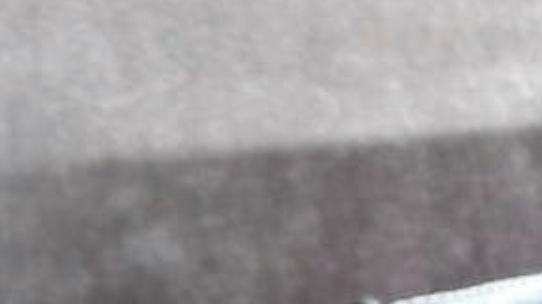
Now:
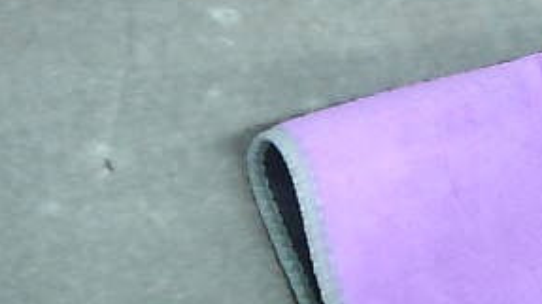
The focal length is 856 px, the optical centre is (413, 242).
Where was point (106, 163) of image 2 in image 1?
out of view
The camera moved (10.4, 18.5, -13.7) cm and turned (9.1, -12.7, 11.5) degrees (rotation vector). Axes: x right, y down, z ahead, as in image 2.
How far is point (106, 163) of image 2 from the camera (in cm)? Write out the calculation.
Same point in image 1: out of view, so can't triangulate
Depth ≈ 26.4 cm
